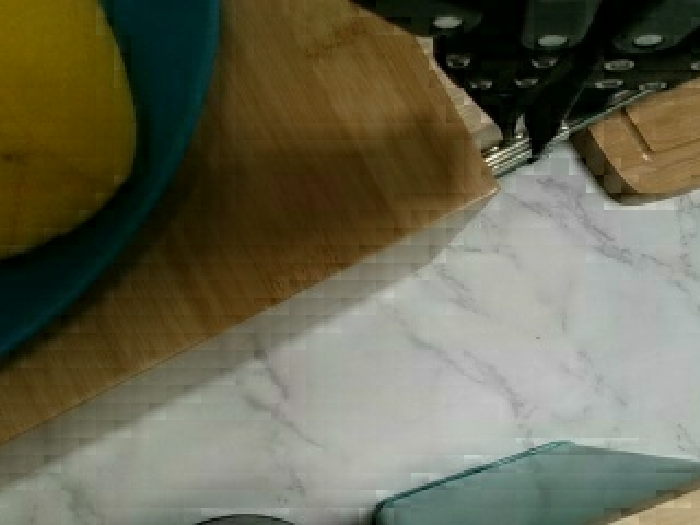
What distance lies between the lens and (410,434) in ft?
1.07

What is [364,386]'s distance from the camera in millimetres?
327

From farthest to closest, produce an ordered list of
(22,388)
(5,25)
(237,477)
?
(237,477), (22,388), (5,25)

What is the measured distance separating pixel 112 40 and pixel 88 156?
0.108 feet

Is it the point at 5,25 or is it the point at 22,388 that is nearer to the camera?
the point at 5,25

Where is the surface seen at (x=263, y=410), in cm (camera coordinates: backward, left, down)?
(-32.0, 4.0, 6.9)

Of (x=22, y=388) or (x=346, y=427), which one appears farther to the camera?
(x=346, y=427)

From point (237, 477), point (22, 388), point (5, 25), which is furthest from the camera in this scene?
point (237, 477)

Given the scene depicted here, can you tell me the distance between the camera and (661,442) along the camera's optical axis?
337 millimetres

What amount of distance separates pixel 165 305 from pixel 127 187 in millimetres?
36

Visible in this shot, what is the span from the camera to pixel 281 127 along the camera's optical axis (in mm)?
210

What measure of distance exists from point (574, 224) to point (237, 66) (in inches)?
8.47

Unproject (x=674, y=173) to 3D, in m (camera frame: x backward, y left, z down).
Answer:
(-0.348, -0.172, -0.047)

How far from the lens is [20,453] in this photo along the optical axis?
0.743ft

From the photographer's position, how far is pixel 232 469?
31.4 centimetres

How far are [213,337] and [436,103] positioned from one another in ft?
0.33

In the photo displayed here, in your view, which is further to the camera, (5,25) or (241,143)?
(241,143)

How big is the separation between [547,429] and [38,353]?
9.37 inches

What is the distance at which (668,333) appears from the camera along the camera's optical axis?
13.75 inches

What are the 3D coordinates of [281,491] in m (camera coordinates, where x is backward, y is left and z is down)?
(-0.314, 0.031, 0.105)

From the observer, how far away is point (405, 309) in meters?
0.34

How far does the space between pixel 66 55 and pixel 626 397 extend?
0.988 feet

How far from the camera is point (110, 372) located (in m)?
0.19
